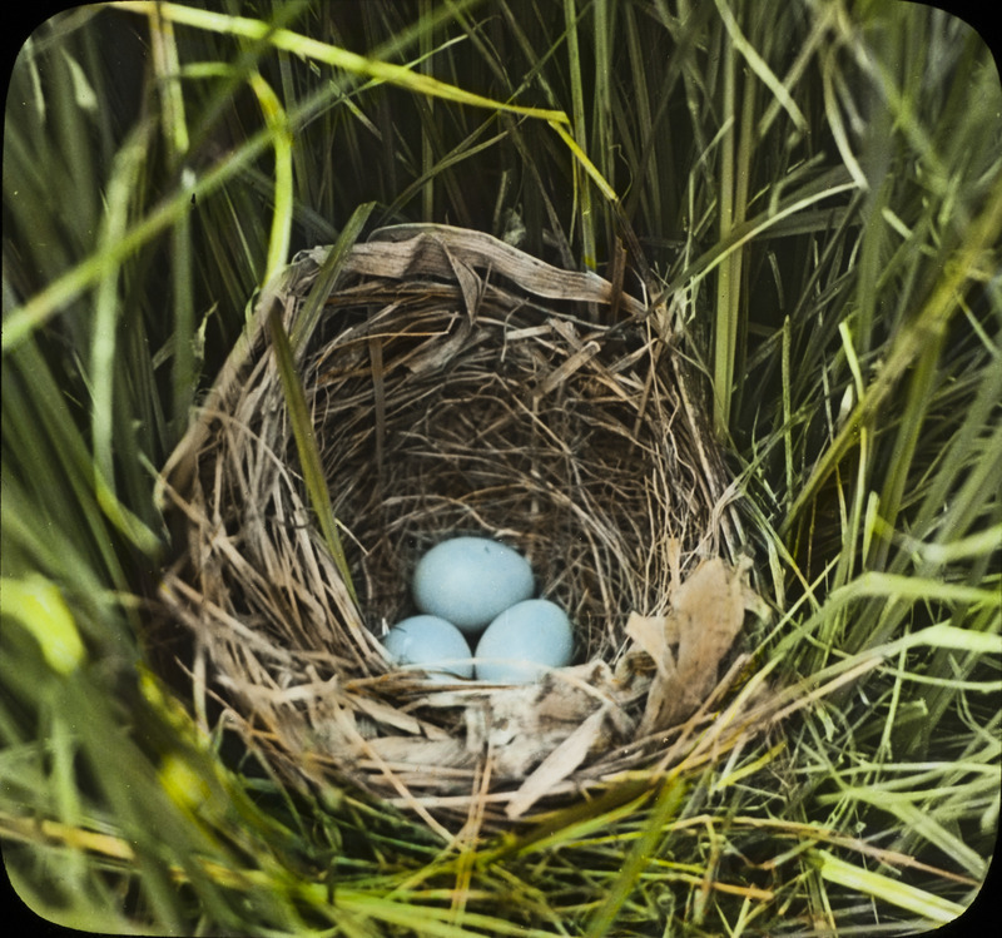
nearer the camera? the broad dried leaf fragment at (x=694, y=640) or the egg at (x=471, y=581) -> The broad dried leaf fragment.
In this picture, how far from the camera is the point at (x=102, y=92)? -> 0.223 metres.
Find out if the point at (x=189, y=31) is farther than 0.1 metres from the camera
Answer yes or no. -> Yes.
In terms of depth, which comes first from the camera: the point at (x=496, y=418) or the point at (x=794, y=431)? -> The point at (x=794, y=431).
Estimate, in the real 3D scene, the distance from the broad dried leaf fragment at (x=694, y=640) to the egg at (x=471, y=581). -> 0.069 metres.
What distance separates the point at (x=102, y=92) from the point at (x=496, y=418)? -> 0.112 metres.
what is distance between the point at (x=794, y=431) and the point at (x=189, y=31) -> 0.123 metres.
